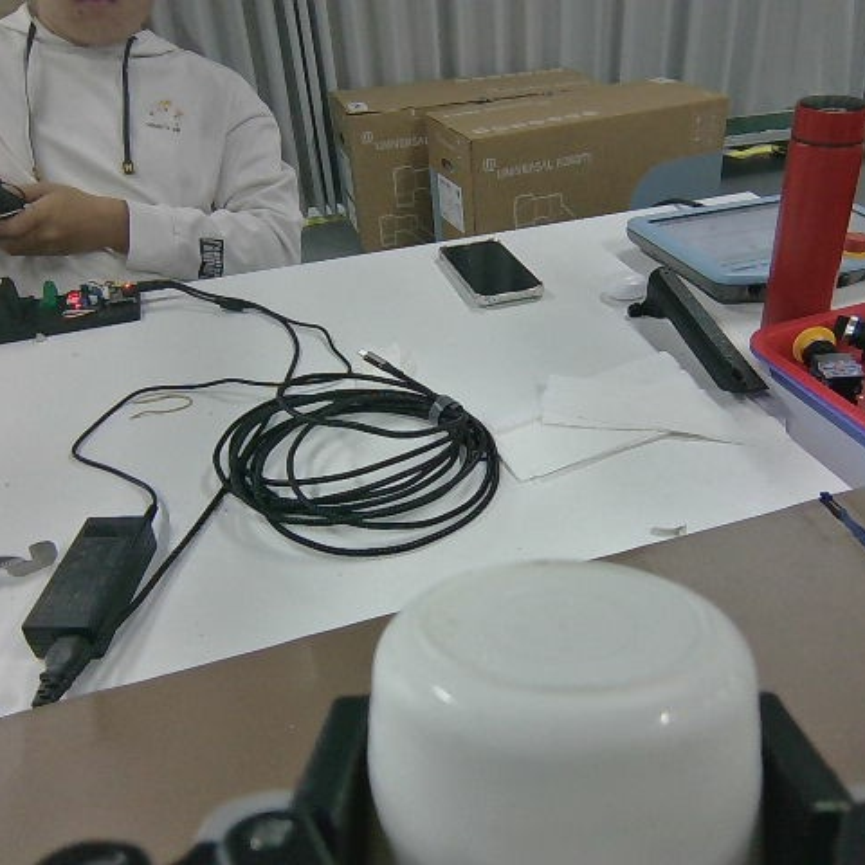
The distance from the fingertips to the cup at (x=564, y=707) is 5.8 centimeters.
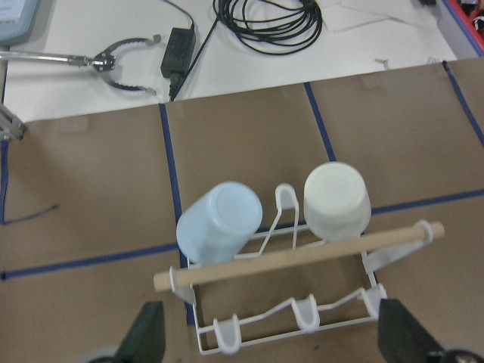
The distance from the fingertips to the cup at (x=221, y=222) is 16.4 centimeters.
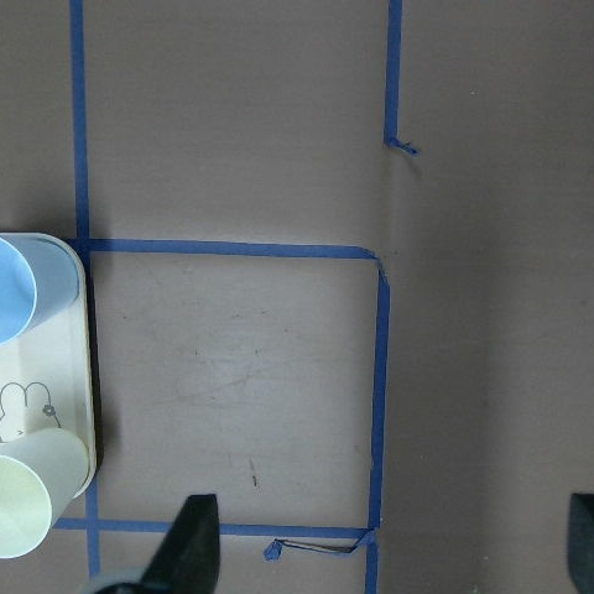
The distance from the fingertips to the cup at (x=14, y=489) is 42.5 centimeters.
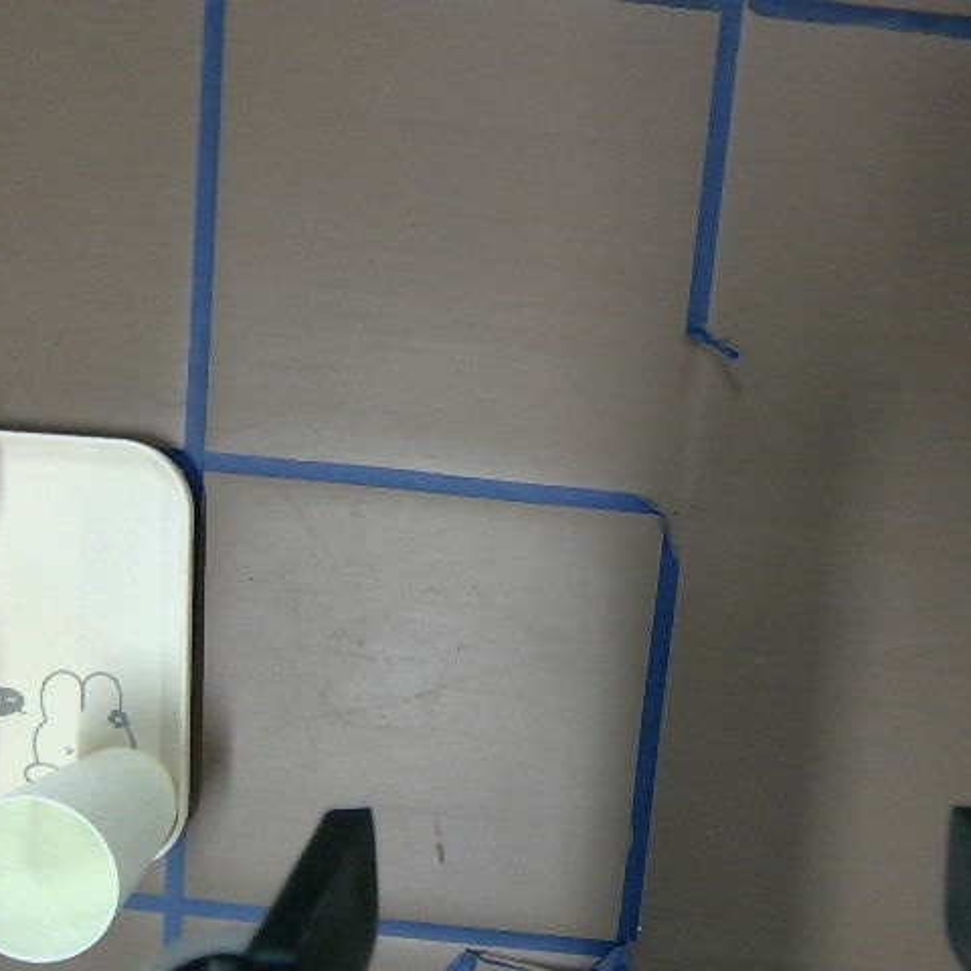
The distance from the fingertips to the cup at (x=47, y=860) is 43.3 centimeters.
